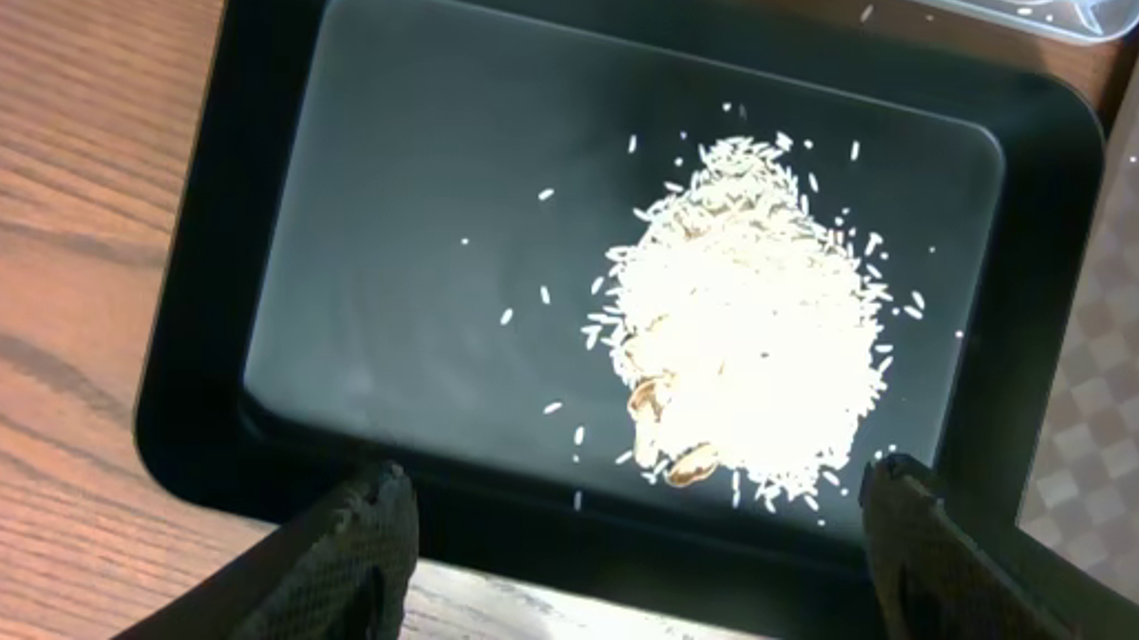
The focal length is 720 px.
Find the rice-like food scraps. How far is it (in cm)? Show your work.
Position in the image: (750, 317)
Edges: (643, 210), (836, 478)
Apparent size = sqrt((836 - 643)^2 + (478 - 210)^2) = 330 px
True size ≈ 11.8 cm
Distance = focal length * true size / apparent size = 720 * 11.8 / 330 = 25.7 cm
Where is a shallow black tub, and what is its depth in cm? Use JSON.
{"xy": [408, 176], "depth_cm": 25.3}
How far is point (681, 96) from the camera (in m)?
0.25
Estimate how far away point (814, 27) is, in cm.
22.7
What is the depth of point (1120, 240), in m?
0.26
